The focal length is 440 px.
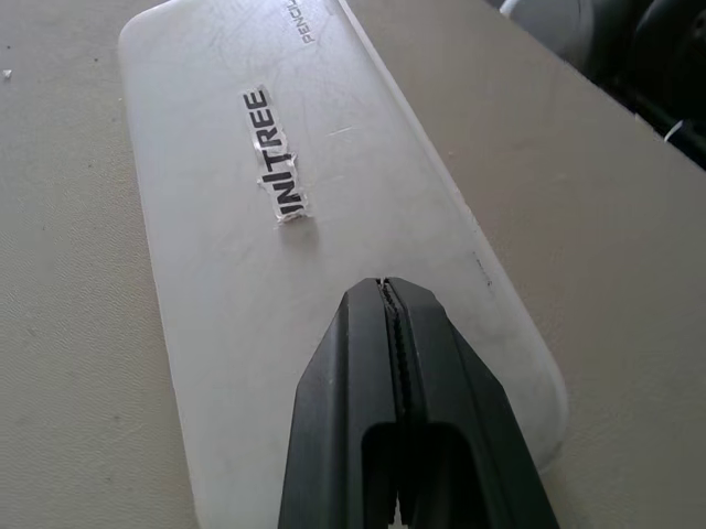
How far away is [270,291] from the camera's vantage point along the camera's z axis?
109 millimetres

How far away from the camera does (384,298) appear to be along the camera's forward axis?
0.082 meters

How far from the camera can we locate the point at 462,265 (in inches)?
4.18

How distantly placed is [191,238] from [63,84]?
12.2 cm

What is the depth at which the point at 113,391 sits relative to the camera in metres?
0.125

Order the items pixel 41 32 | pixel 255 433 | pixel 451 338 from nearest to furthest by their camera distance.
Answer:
1. pixel 451 338
2. pixel 255 433
3. pixel 41 32

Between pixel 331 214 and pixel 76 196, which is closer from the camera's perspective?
pixel 331 214

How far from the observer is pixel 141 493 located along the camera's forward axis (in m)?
0.110

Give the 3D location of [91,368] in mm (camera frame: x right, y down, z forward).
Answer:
(-79, 31, 131)

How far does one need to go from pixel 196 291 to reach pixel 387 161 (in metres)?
0.063

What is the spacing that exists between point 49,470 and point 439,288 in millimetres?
120

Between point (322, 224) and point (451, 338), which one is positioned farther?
point (322, 224)

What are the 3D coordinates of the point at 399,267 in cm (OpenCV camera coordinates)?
(1.2, 0.0, 10.6)

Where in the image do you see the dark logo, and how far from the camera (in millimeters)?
(275,160), 123 millimeters

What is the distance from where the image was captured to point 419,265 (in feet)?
0.347

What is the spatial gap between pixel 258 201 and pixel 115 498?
3.43 inches

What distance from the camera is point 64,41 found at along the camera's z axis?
7.76 inches

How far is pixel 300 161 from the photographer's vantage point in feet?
0.400
